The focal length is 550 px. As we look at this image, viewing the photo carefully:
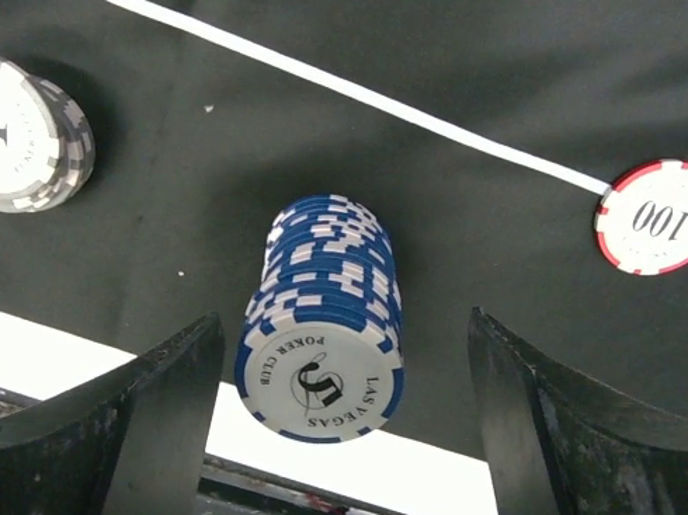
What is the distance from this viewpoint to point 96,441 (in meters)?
0.08

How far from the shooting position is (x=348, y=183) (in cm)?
17.7

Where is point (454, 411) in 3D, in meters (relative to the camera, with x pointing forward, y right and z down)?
(0.219, 0.044, 0.062)

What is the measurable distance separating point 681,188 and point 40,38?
0.20m

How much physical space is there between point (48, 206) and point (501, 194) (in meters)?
0.14

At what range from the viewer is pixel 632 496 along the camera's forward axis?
2.33 inches

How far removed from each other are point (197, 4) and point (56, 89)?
1.97 inches

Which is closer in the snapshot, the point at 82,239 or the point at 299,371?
the point at 299,371

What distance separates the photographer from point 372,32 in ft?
0.51

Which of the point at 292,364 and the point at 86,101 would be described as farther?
the point at 86,101

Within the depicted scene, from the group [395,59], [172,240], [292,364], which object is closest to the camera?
[292,364]

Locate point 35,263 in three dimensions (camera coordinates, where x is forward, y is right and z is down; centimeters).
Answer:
(19.8, -10.9, 0.2)

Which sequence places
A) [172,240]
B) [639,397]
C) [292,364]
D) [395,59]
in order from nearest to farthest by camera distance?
[292,364]
[395,59]
[172,240]
[639,397]

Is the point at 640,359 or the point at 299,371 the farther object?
the point at 640,359

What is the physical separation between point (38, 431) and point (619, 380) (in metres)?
0.20

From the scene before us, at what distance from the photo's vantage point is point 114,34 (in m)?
0.16

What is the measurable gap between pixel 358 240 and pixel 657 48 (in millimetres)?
102

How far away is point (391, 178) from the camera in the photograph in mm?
175

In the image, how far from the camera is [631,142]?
0.542 feet

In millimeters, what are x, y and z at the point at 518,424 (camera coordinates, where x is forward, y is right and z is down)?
(103, 33, 32)

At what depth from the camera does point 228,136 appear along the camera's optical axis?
17.2 centimetres

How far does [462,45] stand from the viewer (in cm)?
15.6

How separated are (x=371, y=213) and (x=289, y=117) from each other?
0.04 meters
